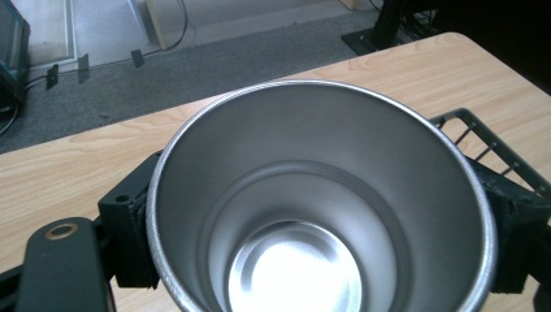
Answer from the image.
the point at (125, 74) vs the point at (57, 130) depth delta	0.2m
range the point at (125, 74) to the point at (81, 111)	0.3m
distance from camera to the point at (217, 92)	1.3m
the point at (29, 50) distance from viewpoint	1.5m
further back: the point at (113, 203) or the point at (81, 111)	the point at (81, 111)
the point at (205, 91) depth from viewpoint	1.3m
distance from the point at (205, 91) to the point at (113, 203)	1.3m
